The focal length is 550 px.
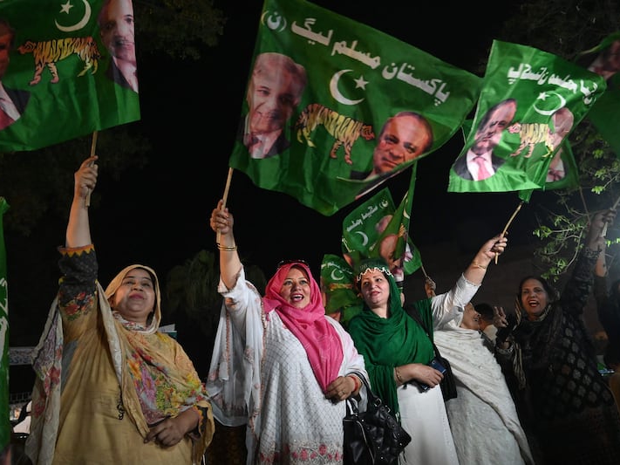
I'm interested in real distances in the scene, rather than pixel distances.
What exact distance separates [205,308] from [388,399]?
24.1ft

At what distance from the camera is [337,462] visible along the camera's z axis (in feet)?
10.9

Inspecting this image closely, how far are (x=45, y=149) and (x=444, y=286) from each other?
41.1 feet

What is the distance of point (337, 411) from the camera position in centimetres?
344

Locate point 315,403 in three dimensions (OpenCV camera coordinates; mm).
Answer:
(32, 1027, 3334)

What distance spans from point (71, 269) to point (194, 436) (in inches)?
46.2

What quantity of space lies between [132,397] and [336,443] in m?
1.23

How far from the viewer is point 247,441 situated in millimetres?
3354

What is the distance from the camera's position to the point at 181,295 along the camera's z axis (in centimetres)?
1187

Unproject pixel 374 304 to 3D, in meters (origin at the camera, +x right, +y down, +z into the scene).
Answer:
(0.51, 0.57, 4.35)

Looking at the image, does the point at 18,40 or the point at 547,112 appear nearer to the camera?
the point at 18,40

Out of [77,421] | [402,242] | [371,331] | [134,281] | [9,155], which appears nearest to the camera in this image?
[77,421]

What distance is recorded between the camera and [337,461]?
3312mm

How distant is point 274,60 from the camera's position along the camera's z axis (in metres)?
3.55

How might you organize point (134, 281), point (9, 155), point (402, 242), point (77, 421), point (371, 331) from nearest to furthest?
1. point (77, 421)
2. point (134, 281)
3. point (371, 331)
4. point (402, 242)
5. point (9, 155)

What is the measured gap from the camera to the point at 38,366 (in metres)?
2.74

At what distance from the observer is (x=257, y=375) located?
331cm

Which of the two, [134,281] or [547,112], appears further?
[547,112]

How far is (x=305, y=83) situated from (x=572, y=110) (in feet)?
7.69

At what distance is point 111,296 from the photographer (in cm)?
337

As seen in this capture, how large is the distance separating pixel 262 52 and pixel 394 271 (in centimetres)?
281

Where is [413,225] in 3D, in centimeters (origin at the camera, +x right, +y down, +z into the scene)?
(317, -21, 1692)
